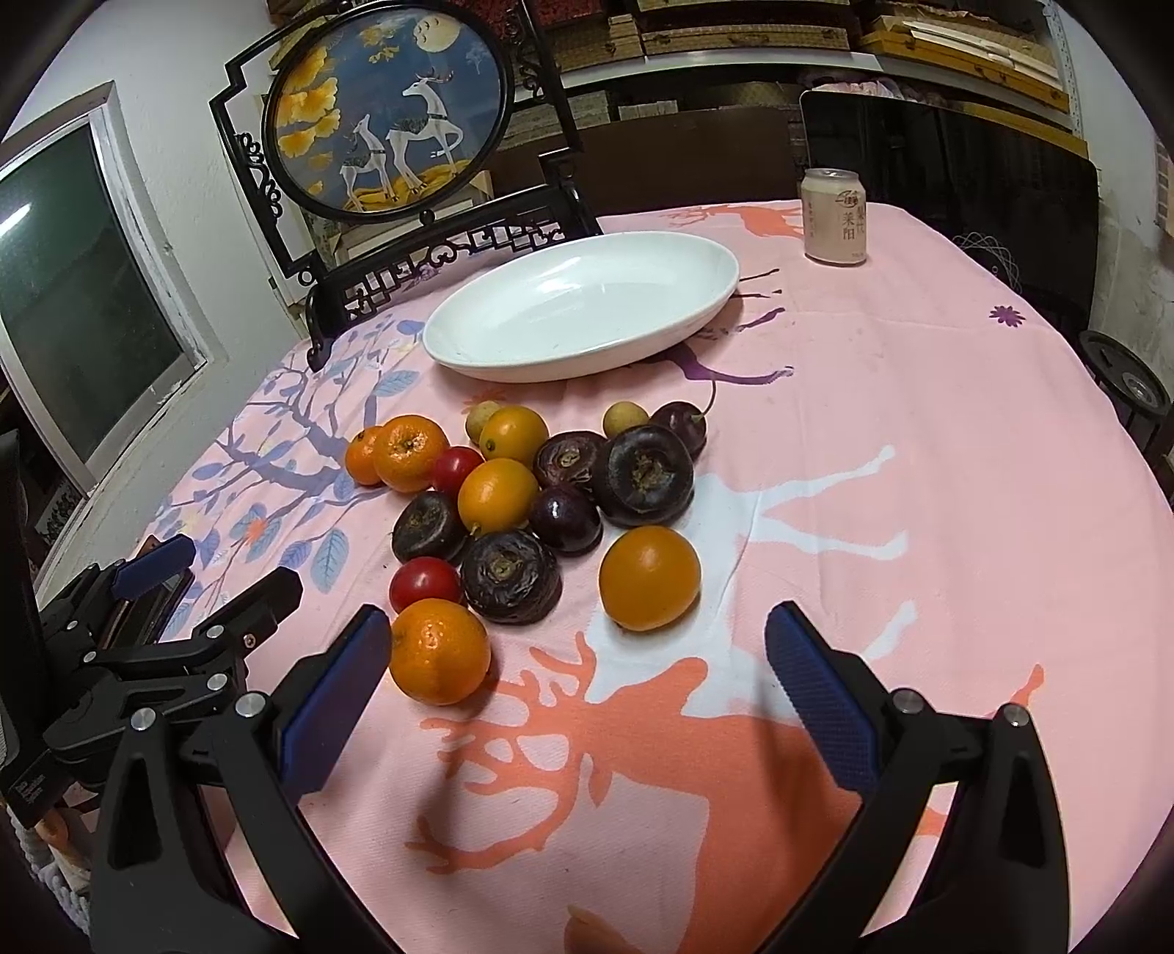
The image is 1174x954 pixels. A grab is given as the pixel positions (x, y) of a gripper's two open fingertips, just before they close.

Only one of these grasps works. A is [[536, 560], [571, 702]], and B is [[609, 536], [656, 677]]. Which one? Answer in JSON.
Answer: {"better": "B", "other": "misses"}

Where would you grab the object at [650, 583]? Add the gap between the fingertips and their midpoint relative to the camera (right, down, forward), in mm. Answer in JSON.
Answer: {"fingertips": [[590, 537], [733, 651]], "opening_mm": 76, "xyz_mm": [27, 41, 162]}

